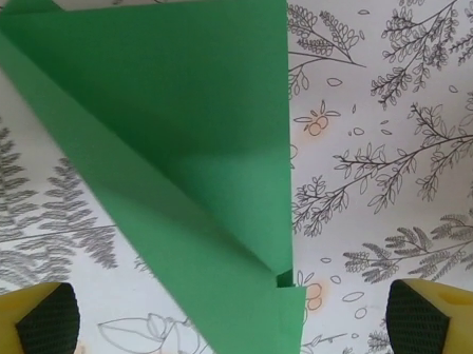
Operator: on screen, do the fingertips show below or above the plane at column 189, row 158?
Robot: below
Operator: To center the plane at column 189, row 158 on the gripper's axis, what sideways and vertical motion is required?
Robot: left 13 mm / up 13 mm
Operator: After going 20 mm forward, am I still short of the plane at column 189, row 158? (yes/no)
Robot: yes
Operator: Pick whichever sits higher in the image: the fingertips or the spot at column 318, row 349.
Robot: the fingertips
